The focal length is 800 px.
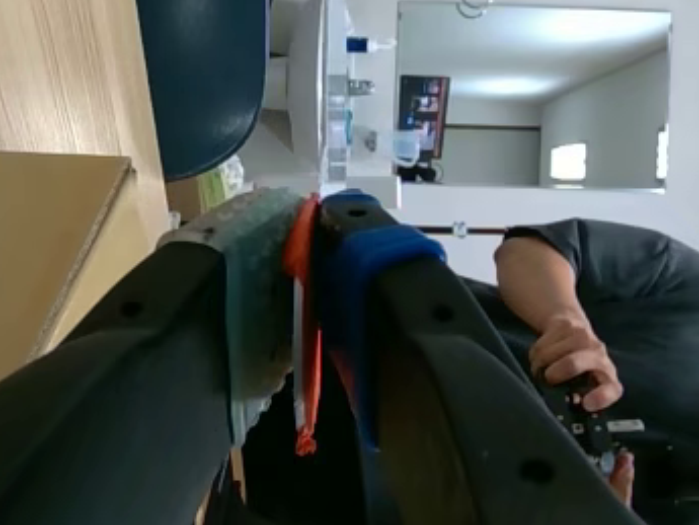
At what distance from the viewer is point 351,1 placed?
2.675 meters

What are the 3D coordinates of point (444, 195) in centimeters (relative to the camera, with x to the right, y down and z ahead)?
(33.2, -23.5, 274.7)

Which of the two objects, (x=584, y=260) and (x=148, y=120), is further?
(x=584, y=260)

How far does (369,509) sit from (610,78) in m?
2.408

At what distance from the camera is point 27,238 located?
0.199 m

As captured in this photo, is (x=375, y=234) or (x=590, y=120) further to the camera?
(x=590, y=120)

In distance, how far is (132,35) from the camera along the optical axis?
20.59 inches

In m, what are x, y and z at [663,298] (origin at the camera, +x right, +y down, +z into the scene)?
(0.437, 0.051, 1.088)

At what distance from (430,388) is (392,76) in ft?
8.769

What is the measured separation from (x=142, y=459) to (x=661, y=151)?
2.810 meters

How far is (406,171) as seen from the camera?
9.495 feet

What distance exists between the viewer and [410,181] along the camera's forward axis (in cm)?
286.0

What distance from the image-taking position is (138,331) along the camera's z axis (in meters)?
0.087

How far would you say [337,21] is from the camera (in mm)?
2429

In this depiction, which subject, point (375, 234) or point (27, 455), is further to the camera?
point (375, 234)

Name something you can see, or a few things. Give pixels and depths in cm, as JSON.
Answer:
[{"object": "person", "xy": [637, 327], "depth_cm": 107.7}, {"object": "sink", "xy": [329, 61], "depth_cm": 239.6}]

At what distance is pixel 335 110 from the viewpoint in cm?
253.7

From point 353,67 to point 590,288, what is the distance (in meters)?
1.753
